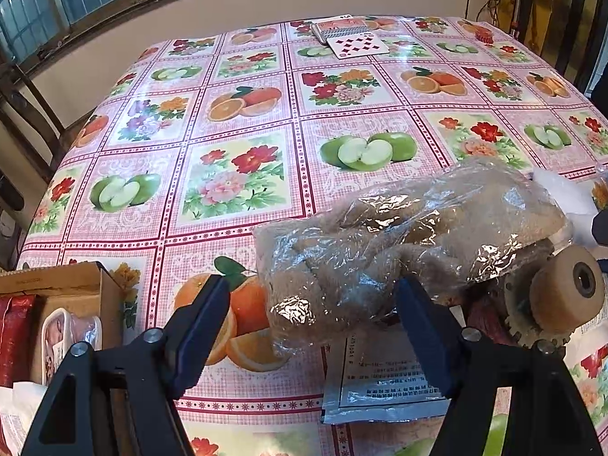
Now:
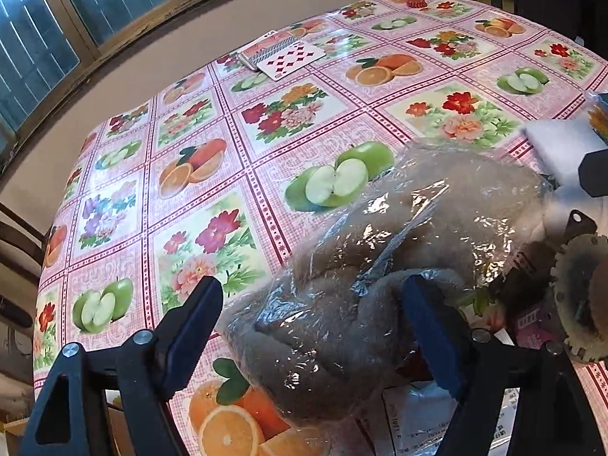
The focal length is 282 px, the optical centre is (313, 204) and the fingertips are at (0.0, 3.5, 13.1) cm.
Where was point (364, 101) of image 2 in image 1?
[408, 101]
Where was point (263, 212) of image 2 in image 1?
[298, 156]
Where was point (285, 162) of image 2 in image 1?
[328, 124]
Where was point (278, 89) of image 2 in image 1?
[339, 66]
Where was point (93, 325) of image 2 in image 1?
[109, 205]
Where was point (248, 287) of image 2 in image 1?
[268, 207]
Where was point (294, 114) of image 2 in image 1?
[347, 91]
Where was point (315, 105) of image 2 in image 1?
[367, 90]
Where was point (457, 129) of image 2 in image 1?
[475, 149]
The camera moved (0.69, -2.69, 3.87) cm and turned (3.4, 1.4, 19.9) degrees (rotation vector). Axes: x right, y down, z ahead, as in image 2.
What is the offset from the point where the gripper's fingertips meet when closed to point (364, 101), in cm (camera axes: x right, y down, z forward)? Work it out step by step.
Same point in image 1: (408, 101)
Lens distortion: too large to triangulate
Estimated depth ≈ 26.4 cm
Right of the camera ≈ 5.1 cm
Down from the camera ≈ -10.3 cm
Offset = (right, down, depth) − fingertips = (5.1, -10.3, 26.4) − (0.0, 3.5, 13.1) = (5.1, -13.8, 13.3) cm
Is that point where the fingertips would close? no
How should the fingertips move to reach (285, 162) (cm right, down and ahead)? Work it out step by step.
Same point in image 1: (328, 124)
Lens distortion: too large to triangulate
Estimated depth ≈ 23.6 cm
Right of the camera = (x − centre x) × depth ÷ focal length = (285 − 313) × 23.6 ÷ 282 = -2.3 cm
Down from the camera = (y − centre y) × depth ÷ focal length = (162 − 204) × 23.6 ÷ 282 = -3.5 cm
Offset = (right, down, depth) − fingertips = (-2.3, -3.5, 23.6) − (0.0, 3.5, 13.1) = (-2.3, -7.0, 10.5) cm
Is that point where the fingertips would close? no
